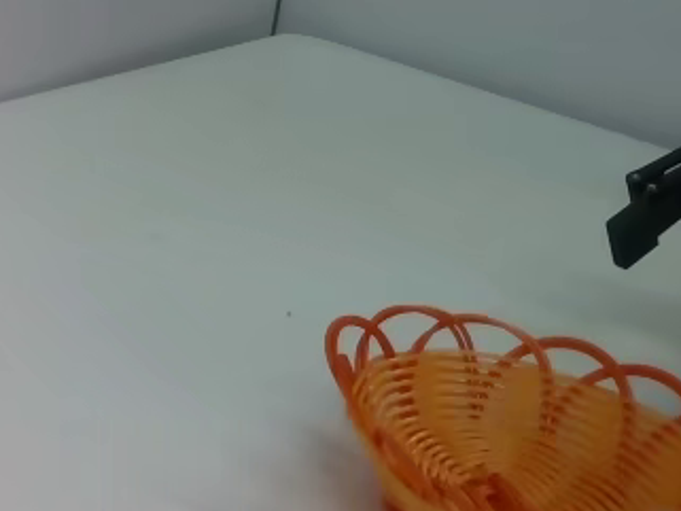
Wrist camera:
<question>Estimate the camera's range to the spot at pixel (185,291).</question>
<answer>497 mm from the camera.</answer>
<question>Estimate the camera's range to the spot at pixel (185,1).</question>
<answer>797 mm from the camera.</answer>
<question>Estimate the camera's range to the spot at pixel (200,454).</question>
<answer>394 mm from the camera.</answer>
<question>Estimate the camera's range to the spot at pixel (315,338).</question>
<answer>484 mm from the camera.</answer>
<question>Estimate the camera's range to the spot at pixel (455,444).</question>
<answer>410 mm from the camera.</answer>
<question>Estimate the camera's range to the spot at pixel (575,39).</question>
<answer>855 mm from the camera.</answer>
